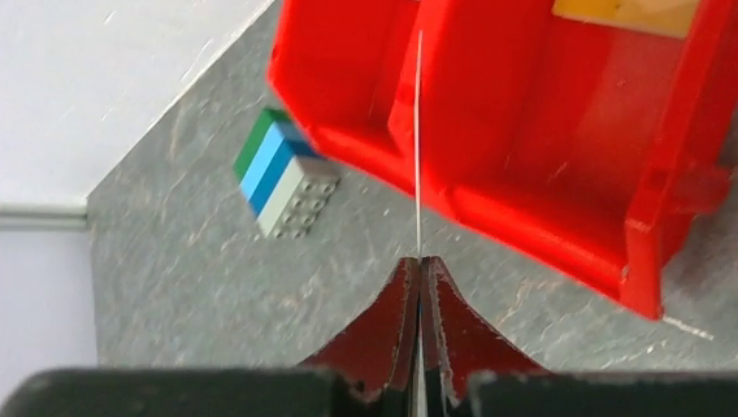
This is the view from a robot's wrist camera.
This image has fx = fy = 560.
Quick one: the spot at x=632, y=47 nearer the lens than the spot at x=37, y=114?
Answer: Yep.
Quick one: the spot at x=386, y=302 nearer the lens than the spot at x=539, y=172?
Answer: Yep.
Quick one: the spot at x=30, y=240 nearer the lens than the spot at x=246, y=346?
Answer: Nope.
